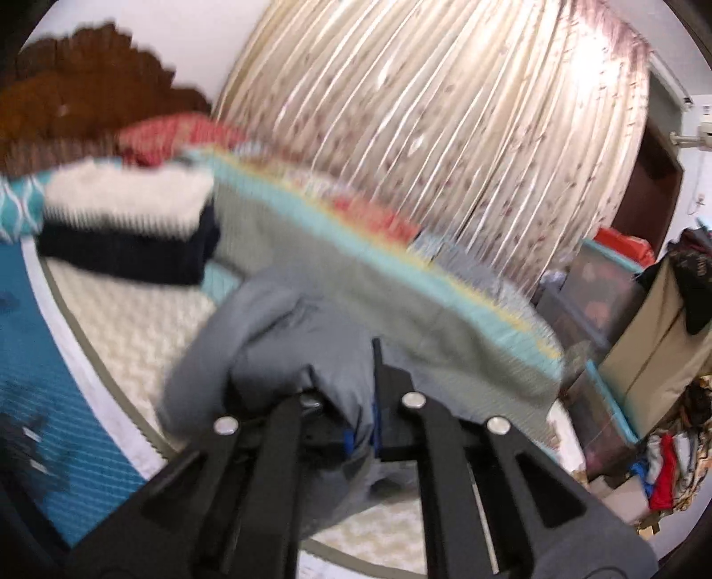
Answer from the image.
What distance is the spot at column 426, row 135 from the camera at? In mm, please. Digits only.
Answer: 1113
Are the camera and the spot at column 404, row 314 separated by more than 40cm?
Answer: yes
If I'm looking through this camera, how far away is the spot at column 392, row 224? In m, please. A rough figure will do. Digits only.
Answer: 0.87
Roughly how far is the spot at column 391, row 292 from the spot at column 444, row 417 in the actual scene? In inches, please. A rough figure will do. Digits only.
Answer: 23
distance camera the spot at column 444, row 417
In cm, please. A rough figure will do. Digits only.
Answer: 7
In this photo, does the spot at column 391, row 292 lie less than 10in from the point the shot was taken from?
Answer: no
